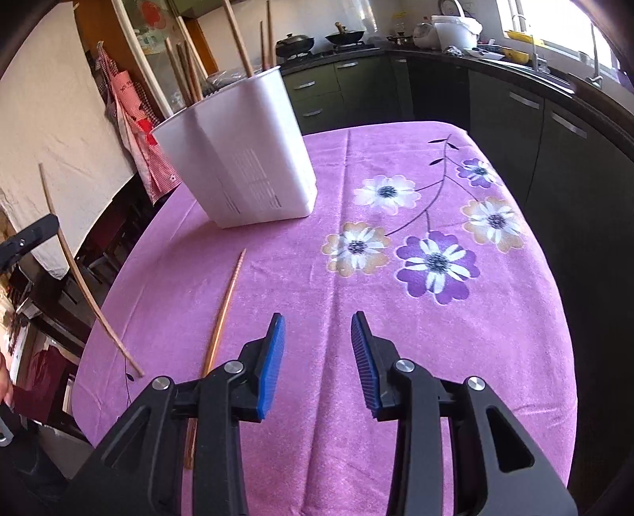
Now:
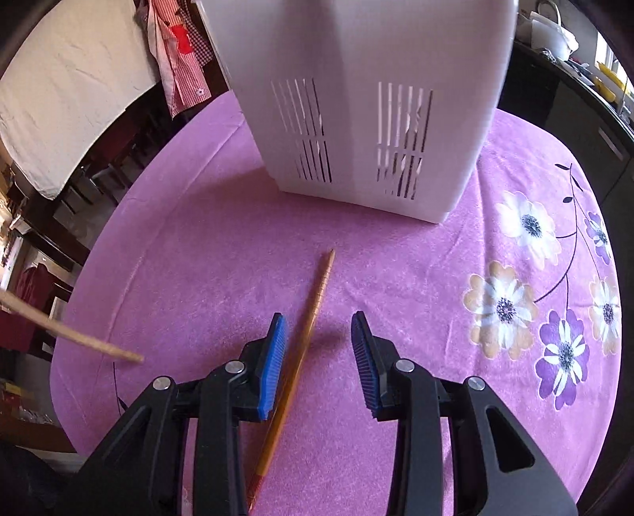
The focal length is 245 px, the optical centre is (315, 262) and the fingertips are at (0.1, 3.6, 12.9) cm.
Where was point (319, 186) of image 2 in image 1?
[237, 218]
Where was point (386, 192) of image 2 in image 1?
[267, 208]
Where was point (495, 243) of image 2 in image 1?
[348, 213]
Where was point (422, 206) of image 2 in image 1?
[290, 209]
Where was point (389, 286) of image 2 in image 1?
[274, 256]
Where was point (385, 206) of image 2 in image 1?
[273, 217]
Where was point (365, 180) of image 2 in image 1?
[255, 206]
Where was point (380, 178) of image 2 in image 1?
[260, 201]
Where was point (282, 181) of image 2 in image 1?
[219, 222]
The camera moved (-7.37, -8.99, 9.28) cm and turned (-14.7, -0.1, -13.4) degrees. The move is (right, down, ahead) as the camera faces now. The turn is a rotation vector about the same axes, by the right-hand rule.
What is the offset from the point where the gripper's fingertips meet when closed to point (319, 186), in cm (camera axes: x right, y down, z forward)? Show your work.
In image 1: (237, 218)
Lens distortion: too large to triangulate
Estimated depth ≈ 16.4 cm
Right of the camera = (x - centre x) × depth / focal length = (319 - 315) × 16.4 / 245 = 0.3 cm
Down from the camera = (y - centre y) × depth / focal length = (186 - 262) × 16.4 / 245 = -5.1 cm
Offset = (right, down, depth) - fingertips = (0.3, -5.1, 16.4) - (0.1, 3.6, 12.9) = (0.2, -8.7, 3.5) cm
Between the fingers? no
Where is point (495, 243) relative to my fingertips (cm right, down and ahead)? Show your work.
In image 1: (348, 213)
Lens distortion: too large to triangulate
Estimated depth ≈ 13.9 cm
Right of the camera ≈ 12.9 cm
Down from the camera ≈ -1.3 cm
Offset = (right, down, depth) - fingertips = (12.9, -1.3, 13.9) - (0.1, 3.6, 12.9) = (12.8, -4.9, 1.0) cm
Between the fingers? no
